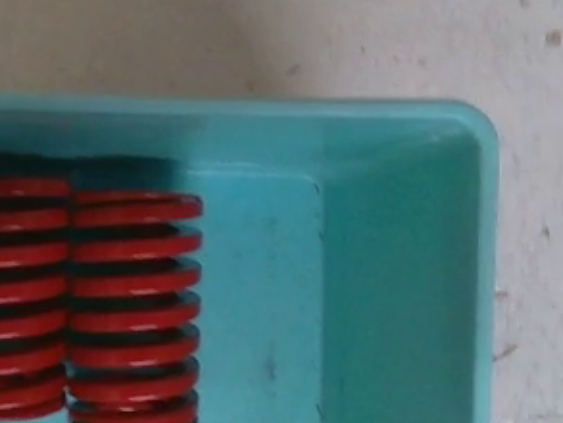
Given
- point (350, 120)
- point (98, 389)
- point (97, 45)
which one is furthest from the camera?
point (97, 45)

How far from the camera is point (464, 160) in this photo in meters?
0.130

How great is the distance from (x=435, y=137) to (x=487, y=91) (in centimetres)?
7.4

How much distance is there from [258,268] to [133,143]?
54 mm

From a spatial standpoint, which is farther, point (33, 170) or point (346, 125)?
point (33, 170)

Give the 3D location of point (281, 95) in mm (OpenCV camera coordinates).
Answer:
(0, -29, 190)

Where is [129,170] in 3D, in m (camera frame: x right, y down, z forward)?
(-0.034, -0.009, 0.167)

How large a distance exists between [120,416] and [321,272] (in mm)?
62

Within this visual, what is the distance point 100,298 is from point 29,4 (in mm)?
76

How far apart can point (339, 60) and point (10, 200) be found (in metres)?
0.091

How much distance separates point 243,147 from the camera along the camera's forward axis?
0.151 m

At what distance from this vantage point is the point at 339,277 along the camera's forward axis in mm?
179

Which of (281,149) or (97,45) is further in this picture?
(97,45)

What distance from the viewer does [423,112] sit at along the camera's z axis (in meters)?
0.122

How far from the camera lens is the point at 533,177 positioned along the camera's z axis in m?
0.205

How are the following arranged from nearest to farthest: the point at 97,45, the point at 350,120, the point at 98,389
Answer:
the point at 350,120 → the point at 98,389 → the point at 97,45

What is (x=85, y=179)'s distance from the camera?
16.2 centimetres

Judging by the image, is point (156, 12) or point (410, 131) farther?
point (156, 12)

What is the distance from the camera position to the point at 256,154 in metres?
0.161

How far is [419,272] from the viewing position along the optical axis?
0.475ft

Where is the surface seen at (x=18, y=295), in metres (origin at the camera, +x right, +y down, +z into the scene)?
(-0.053, 0.017, 0.146)

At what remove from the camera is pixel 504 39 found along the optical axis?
0.664 feet

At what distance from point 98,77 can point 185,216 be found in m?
0.048
